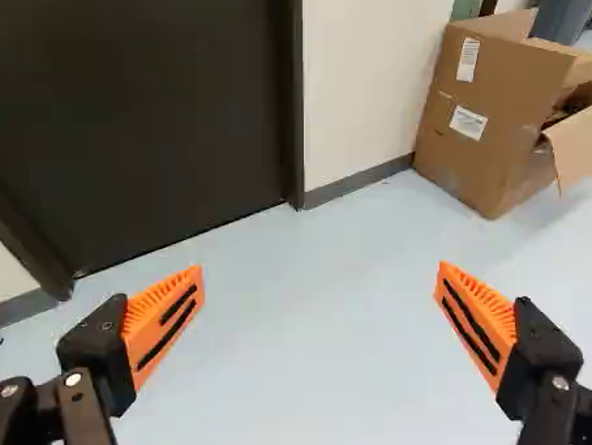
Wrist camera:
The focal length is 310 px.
Q1. is there an open cardboard box here
A1. yep

Q2. Which is the closer of the two, the spot at 140,235 or the spot at 267,69?
A2. the spot at 267,69

